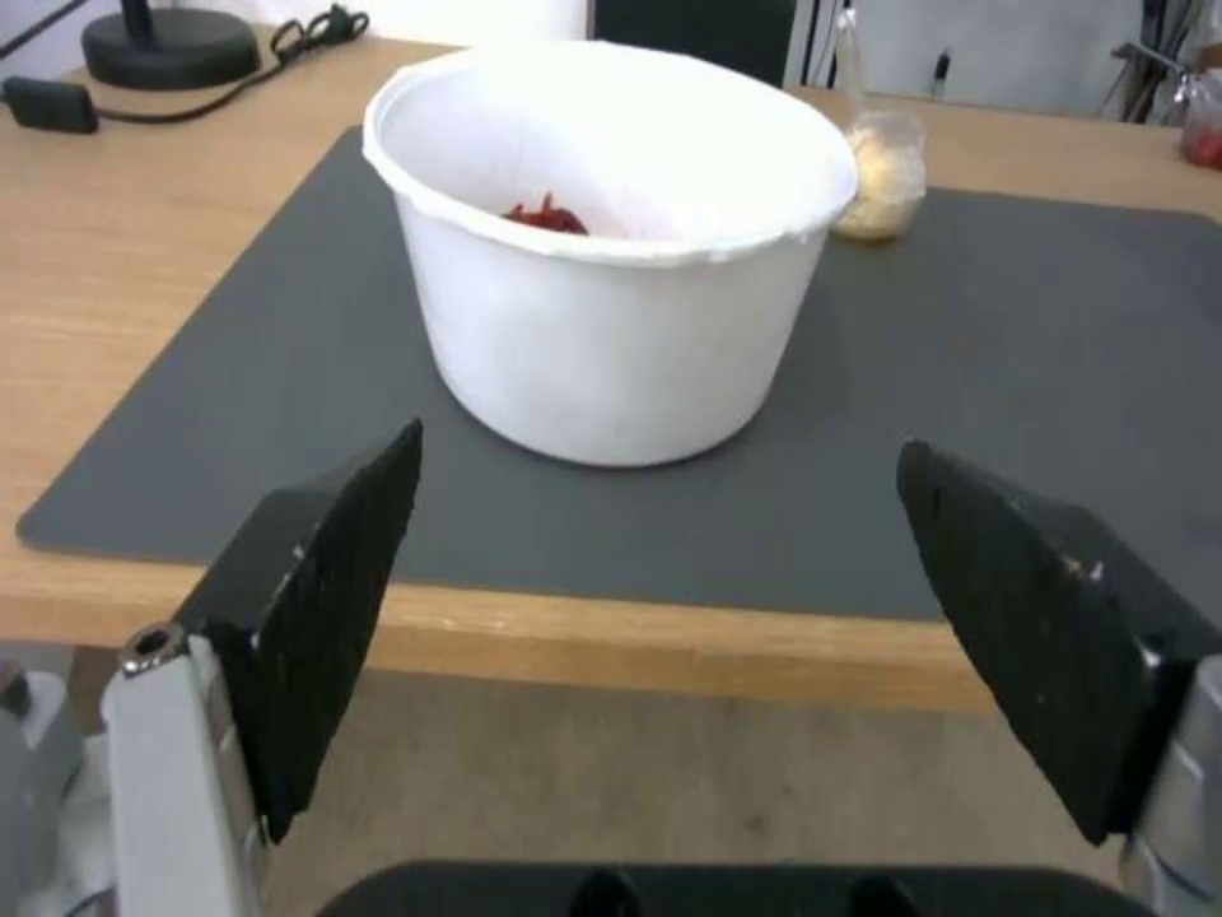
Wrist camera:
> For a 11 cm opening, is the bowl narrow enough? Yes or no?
no
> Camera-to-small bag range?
44.0 cm
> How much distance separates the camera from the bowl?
21.9 cm
